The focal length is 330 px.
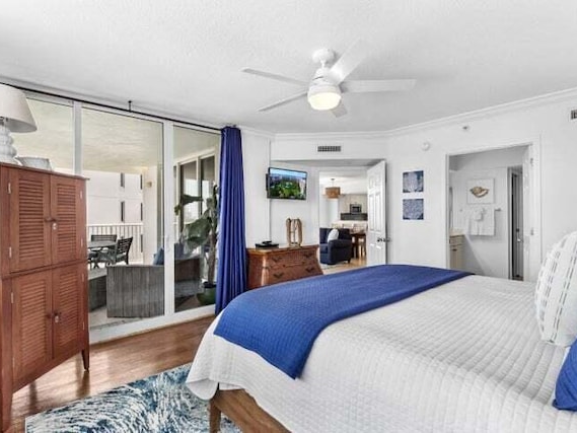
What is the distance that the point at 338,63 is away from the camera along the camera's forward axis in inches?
79.8

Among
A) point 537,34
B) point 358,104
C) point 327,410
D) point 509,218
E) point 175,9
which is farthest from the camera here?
point 509,218

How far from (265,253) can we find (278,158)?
143 centimetres

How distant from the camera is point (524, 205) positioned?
410 centimetres

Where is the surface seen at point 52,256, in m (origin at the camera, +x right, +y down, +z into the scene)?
(-1.66, 0.28, 2.27)

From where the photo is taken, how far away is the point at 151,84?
2887 mm

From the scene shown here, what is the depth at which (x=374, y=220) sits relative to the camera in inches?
194

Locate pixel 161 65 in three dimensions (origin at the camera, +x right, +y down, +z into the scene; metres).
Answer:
(-0.98, -1.16, 2.53)

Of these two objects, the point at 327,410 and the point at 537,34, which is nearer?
the point at 327,410

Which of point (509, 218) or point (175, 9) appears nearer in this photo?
point (175, 9)

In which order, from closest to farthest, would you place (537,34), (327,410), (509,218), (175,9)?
1. (327,410)
2. (175,9)
3. (537,34)
4. (509,218)

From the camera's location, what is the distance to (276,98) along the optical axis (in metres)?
3.30

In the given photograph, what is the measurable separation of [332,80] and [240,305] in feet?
5.02

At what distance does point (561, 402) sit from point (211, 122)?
3.92 meters

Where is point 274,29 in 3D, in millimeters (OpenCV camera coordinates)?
(-90, -1158, 2057)

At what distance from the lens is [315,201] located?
5.16 m

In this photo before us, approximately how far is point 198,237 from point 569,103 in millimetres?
4103

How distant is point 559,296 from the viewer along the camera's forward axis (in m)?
1.30

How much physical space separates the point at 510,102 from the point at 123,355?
4.48 metres

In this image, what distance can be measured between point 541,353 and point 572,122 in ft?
9.77

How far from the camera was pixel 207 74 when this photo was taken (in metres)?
2.71

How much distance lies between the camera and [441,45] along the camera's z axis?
7.48 feet

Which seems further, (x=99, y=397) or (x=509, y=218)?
(x=509, y=218)
